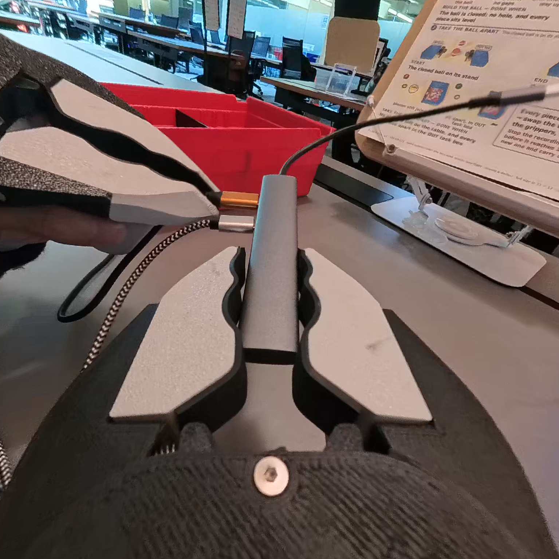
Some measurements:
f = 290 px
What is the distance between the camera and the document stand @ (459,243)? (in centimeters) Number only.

42.9

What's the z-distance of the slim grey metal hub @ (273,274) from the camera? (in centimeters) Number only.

11.9

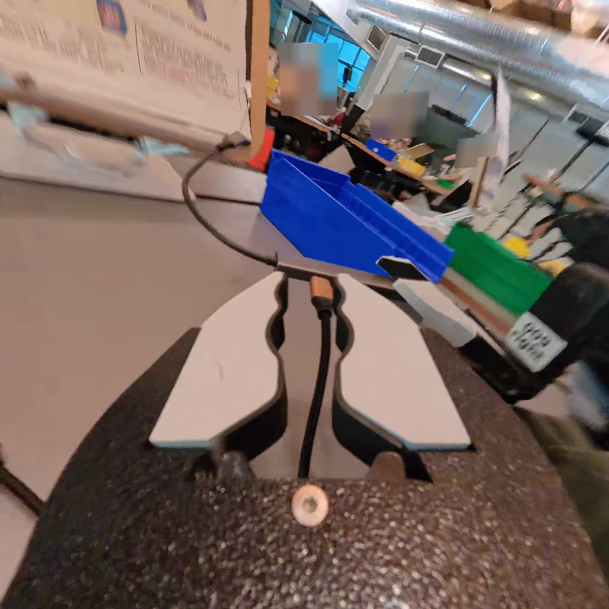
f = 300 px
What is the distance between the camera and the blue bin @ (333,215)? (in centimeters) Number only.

40.5

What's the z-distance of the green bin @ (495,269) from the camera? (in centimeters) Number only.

71.1

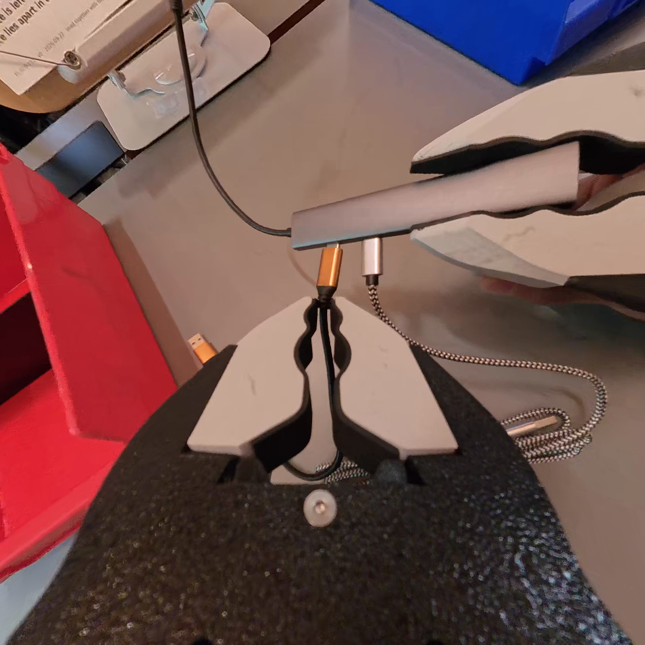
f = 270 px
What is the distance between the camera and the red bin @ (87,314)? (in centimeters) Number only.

18.7

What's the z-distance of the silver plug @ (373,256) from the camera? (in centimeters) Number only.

12.3

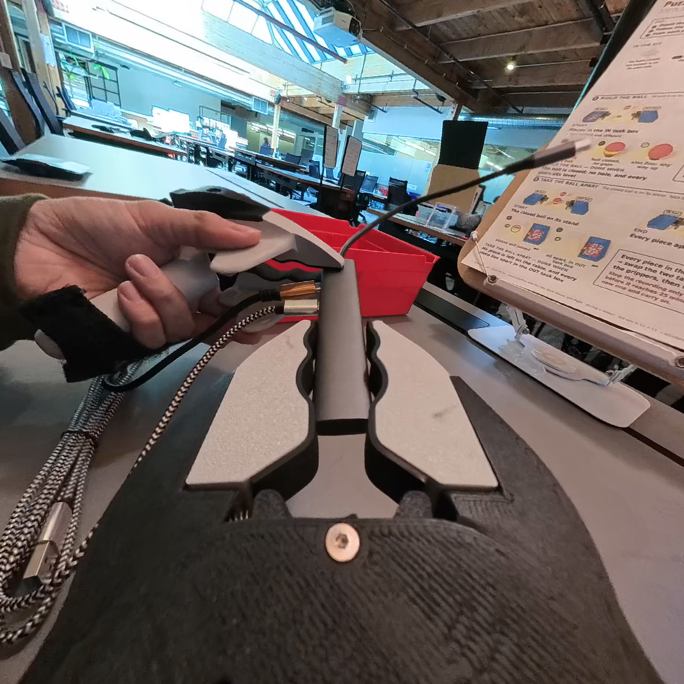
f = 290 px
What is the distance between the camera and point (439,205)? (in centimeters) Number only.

195.6

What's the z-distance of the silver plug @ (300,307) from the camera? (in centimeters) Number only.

14.9

